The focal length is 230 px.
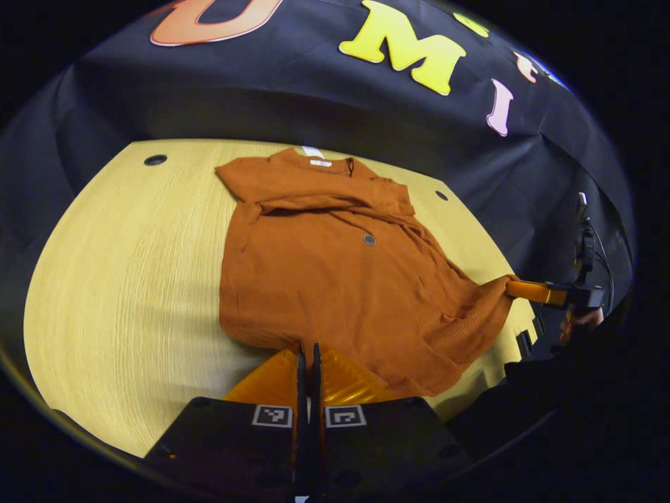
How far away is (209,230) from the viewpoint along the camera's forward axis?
25.9 cm

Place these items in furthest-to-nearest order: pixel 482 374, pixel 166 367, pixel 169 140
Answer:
pixel 169 140 > pixel 482 374 > pixel 166 367

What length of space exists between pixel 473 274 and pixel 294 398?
0.456m

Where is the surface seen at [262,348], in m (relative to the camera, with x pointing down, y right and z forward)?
(0.107, -0.068, 0.188)

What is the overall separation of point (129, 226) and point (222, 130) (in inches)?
15.13

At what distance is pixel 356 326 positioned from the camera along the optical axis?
235 millimetres

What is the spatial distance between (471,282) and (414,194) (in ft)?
1.032

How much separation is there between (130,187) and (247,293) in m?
0.324

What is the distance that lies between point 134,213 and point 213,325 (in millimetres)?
237

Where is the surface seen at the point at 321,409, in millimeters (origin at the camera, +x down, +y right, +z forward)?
(72, -3, 68)

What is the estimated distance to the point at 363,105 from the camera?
18.30 inches

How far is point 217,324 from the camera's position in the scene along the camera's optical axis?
0.187 meters

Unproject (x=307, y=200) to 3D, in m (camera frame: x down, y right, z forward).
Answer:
(-0.085, -0.039, 0.319)

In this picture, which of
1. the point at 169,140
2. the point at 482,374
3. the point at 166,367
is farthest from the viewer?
the point at 169,140

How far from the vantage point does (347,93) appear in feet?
1.397

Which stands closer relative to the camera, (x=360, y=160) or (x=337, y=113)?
(x=337, y=113)

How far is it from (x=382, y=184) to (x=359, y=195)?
14.0 centimetres

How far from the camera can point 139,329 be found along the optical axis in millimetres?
144

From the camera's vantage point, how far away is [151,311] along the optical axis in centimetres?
16.3

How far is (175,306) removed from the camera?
179 millimetres

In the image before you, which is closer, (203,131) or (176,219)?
(176,219)

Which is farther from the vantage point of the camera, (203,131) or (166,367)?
(203,131)

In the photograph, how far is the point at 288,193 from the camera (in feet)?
1.023
